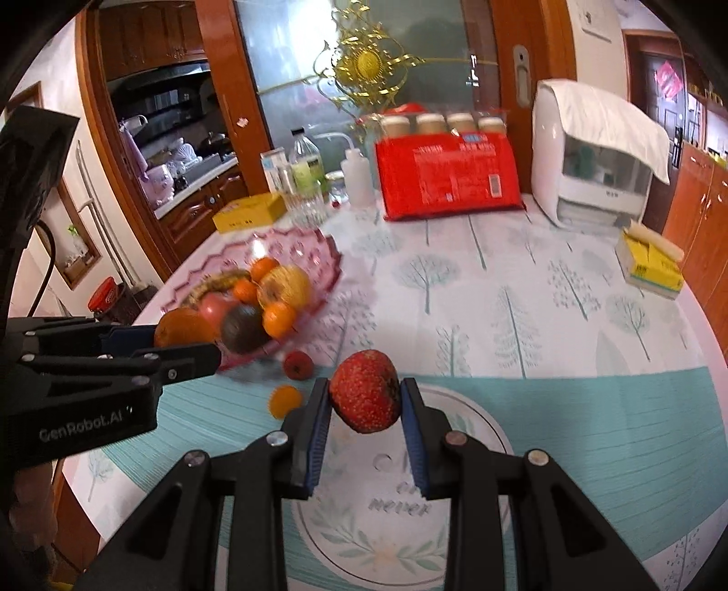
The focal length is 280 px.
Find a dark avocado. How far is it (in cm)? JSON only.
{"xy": [244, 335], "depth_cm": 29.1}
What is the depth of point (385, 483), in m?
0.211
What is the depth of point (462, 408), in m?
0.250
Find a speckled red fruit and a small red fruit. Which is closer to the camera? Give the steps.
Speckled red fruit: at (365, 384), depth ~ 10.2 cm
Small red fruit: at (296, 364), depth ~ 28.7 cm
Compare the depths: 10.2 < 28.7
Answer: speckled red fruit
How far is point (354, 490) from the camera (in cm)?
21.0
